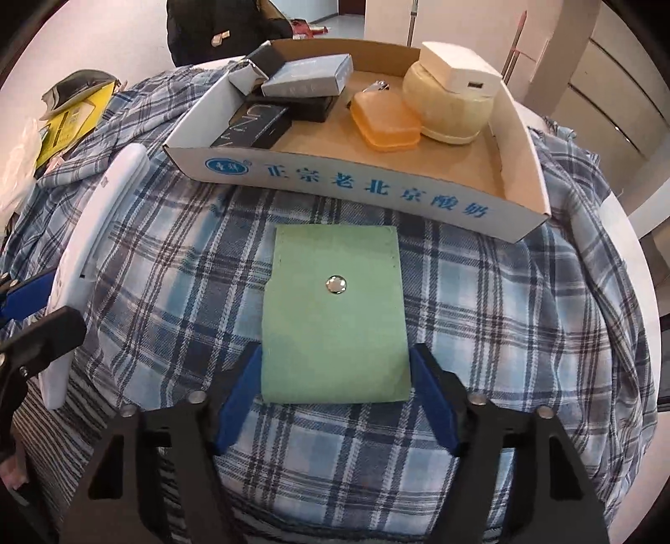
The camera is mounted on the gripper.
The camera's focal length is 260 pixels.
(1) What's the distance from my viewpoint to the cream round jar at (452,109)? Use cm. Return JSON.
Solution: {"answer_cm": 13.5}
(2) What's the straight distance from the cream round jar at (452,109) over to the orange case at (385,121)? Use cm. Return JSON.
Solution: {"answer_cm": 5.0}
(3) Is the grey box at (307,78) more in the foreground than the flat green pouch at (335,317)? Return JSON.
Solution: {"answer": false}
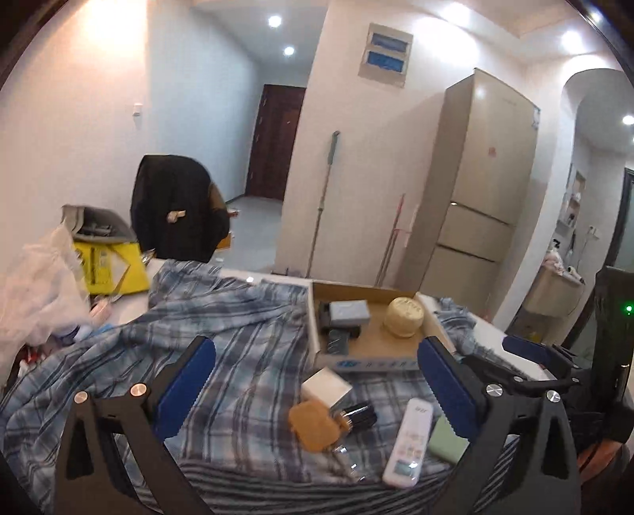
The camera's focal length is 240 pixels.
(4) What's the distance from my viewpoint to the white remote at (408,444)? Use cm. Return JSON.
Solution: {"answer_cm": 21.7}
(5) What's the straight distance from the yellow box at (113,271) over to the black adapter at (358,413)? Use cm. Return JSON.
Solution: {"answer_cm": 50.4}
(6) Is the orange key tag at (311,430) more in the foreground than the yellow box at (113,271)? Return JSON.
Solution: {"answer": true}
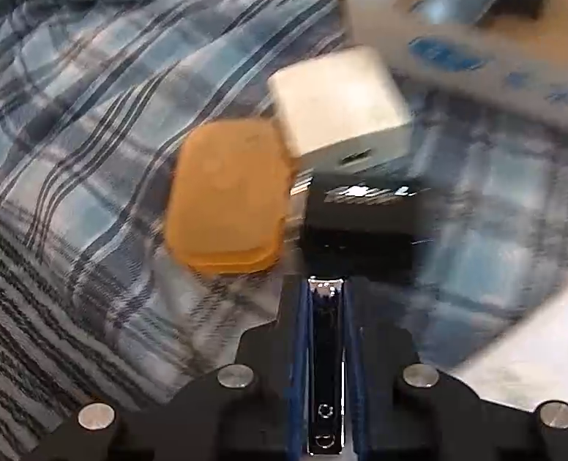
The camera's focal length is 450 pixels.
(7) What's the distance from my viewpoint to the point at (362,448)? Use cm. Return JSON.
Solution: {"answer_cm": 7.0}
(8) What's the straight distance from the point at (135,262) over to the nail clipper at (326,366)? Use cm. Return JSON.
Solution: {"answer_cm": 9.7}
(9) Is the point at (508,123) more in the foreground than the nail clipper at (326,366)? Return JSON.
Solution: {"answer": false}
